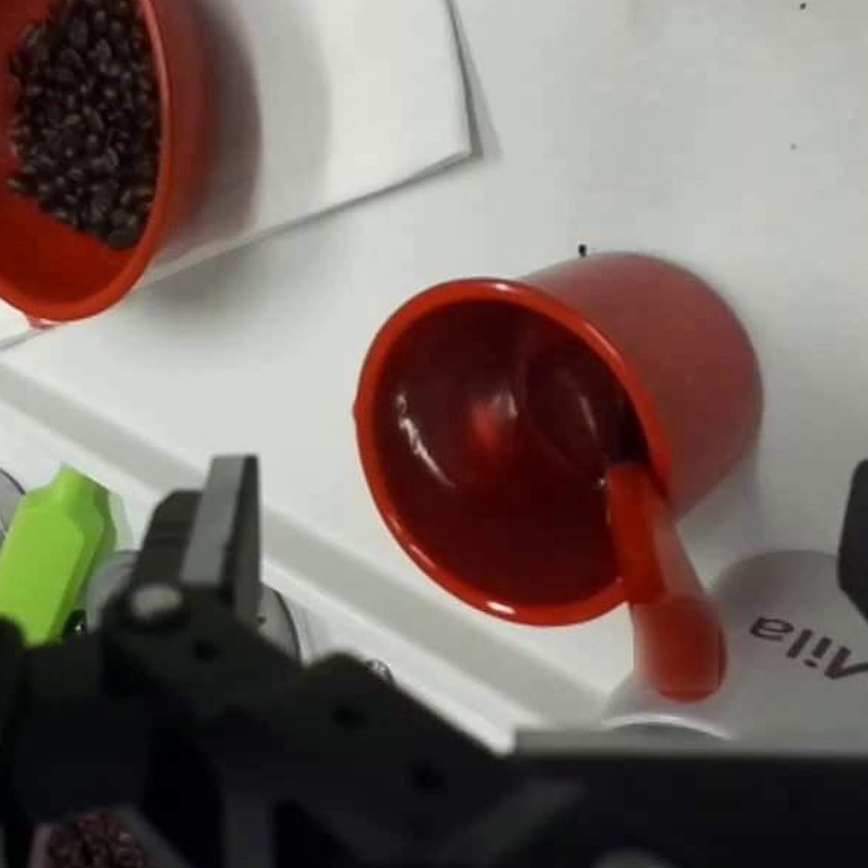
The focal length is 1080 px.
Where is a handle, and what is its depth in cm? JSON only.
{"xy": [672, 613], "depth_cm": 17.4}
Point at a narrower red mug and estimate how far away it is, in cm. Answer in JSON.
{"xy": [496, 513], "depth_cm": 31.1}
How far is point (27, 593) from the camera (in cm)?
51.7
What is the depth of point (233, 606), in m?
0.125
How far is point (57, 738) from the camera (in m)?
0.111
